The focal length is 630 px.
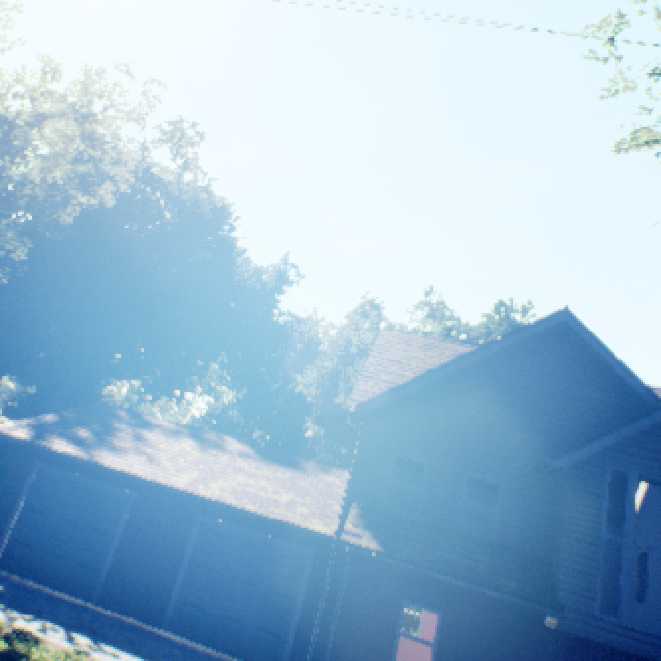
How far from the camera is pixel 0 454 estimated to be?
44.2 m

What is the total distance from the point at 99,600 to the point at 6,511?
13.1 feet

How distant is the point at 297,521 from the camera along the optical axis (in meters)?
17.4

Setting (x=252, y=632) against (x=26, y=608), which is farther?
(x=252, y=632)

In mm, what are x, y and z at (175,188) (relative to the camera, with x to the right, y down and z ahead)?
(-13064, -11965, 51036)

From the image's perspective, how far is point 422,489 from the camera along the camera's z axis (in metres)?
18.5

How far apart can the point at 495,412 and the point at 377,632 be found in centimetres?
658

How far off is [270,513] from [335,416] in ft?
131

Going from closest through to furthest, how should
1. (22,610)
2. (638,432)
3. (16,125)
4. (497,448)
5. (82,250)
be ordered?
(22,610) → (638,432) → (497,448) → (16,125) → (82,250)

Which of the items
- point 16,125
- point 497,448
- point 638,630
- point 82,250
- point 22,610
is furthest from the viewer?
point 82,250

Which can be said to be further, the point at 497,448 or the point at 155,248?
the point at 155,248

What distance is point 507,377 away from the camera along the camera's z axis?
1928 cm

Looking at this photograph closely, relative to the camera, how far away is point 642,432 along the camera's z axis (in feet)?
57.0

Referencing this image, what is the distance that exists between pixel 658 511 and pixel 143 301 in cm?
3449

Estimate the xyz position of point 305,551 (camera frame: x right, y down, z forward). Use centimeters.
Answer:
(-75, 587, 1826)

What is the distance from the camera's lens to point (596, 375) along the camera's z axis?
19.1m

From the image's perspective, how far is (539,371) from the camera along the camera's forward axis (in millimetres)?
19250

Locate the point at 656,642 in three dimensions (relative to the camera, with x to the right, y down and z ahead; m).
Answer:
(7.28, 6.87, 15.97)

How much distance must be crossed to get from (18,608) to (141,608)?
385 centimetres

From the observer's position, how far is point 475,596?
1760 cm

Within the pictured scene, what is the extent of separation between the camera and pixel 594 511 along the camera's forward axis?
16.9 metres

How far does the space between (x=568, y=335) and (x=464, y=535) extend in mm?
6525

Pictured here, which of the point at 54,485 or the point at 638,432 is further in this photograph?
the point at 54,485
